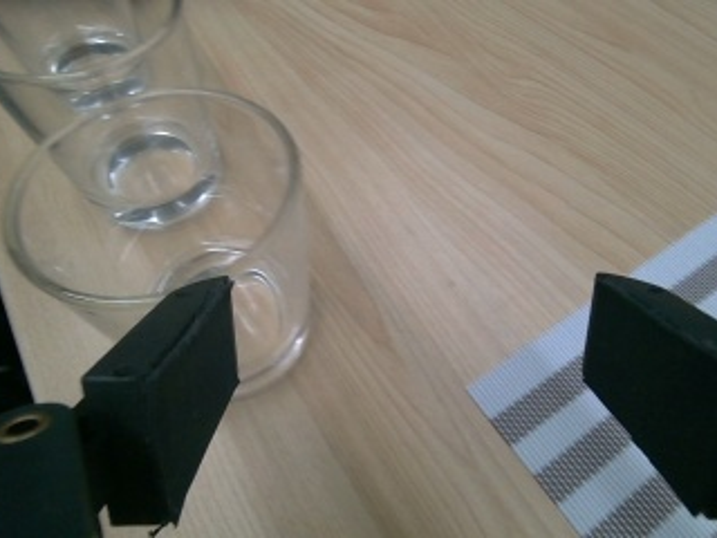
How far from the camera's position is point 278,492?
165 millimetres

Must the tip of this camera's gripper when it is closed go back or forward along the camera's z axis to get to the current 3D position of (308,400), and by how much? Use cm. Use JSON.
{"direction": "forward", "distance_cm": 6.9}

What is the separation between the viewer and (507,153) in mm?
247

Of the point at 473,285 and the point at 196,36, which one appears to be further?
the point at 196,36

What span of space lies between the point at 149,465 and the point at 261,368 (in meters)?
0.12

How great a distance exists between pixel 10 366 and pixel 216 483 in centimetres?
17.1

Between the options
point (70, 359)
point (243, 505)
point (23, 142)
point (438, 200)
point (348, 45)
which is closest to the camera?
point (243, 505)

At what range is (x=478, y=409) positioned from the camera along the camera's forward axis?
0.18m

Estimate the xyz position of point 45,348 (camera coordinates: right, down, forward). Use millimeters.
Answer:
(-125, 32, 196)

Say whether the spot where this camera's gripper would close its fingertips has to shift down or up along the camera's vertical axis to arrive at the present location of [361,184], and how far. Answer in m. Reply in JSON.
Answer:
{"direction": "up", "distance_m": 0.047}

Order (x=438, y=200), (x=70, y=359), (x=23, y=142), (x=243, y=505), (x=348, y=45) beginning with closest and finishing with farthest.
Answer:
(x=243, y=505), (x=70, y=359), (x=438, y=200), (x=23, y=142), (x=348, y=45)

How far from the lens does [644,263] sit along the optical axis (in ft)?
0.69

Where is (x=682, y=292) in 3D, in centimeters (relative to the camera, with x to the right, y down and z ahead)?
(13.8, 1.0, 20.3)

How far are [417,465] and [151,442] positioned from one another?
124 mm

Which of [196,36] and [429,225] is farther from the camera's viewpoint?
[196,36]

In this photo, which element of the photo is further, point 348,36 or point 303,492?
point 348,36

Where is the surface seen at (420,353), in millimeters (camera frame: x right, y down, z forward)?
(24, 33, 191)

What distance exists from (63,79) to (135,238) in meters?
0.07

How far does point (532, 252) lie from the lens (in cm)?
21.5

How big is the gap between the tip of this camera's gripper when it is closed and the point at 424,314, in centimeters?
8.9

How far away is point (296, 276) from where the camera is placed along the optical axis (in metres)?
0.21

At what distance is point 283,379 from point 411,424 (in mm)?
51

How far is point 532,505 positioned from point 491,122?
18.6 cm

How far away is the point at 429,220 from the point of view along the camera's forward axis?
0.22 m

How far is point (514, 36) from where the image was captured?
0.30m

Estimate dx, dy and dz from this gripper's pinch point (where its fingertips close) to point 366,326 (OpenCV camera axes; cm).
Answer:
(-0.8, 1.7, 8.5)

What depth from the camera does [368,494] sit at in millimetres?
165
